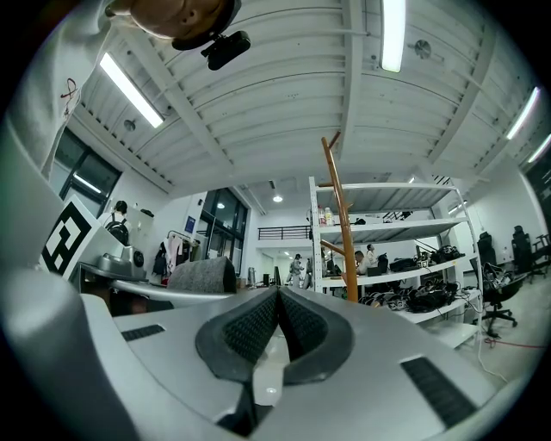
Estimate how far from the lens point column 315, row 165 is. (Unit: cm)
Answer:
Roughly 211.3 centimetres from the viewpoint.
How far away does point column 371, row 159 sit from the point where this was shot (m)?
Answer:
That's 1.955 metres.
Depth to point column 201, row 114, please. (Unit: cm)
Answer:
Approximately 138.8 centimetres.
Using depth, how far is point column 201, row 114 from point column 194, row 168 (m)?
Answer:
They're about 1.293 metres apart.
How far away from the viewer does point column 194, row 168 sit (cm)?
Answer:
239.5 centimetres, roughly.
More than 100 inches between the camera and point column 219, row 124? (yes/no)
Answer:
no
